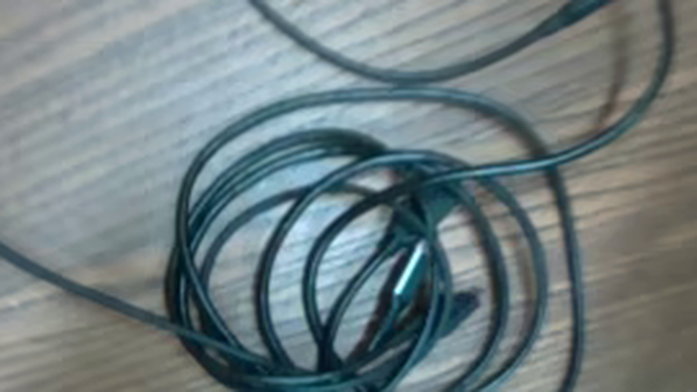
Q: What's the z-distance of pixel <440, 292> from the camera? No need to be exact.
A: 34 centimetres
Q: Say the depth of pixel <654, 246>. No need to be exact.
A: 37 centimetres
Q: Quick one: depth of pixel <687, 176>? No need to be exact.
A: 37 centimetres
Q: How far does pixel <667, 45> lie from the point of view of this shot? No need to be exact.
A: 38 centimetres
